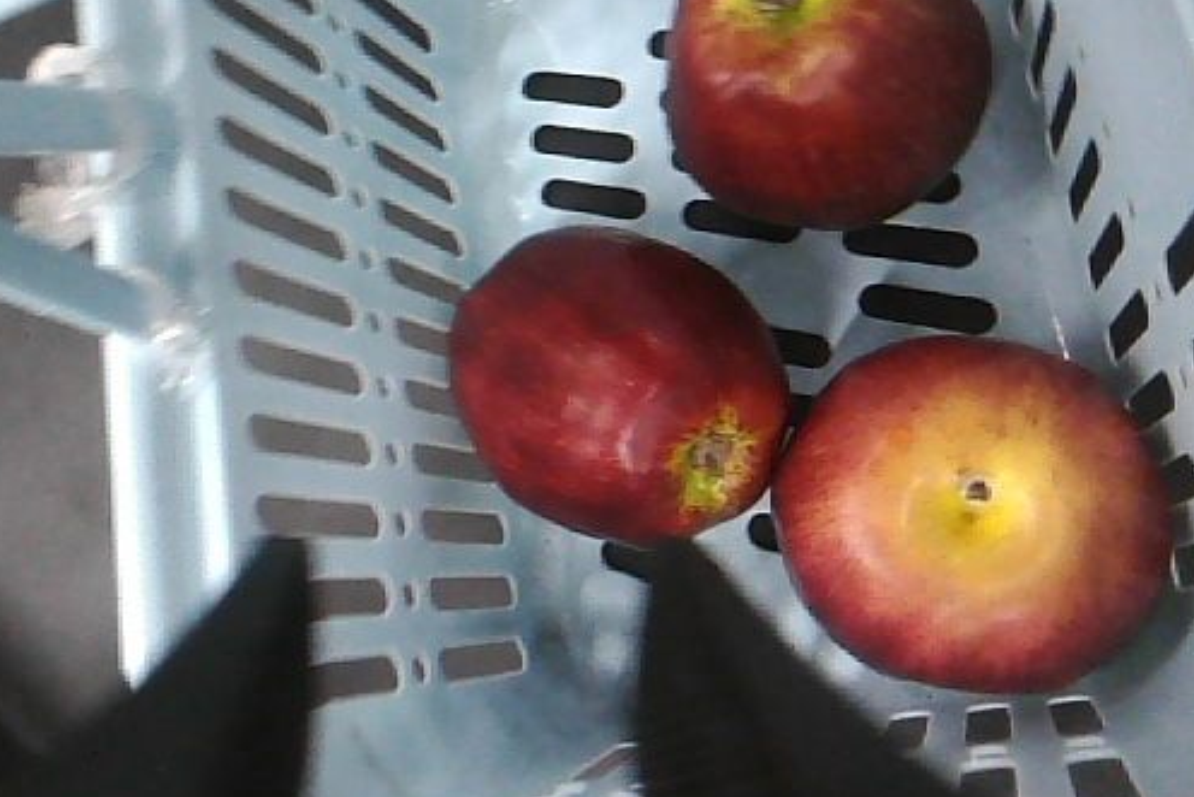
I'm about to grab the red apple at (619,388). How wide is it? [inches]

It's about 3.3 inches across.

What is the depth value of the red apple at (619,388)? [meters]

Depth: 0.263 meters.

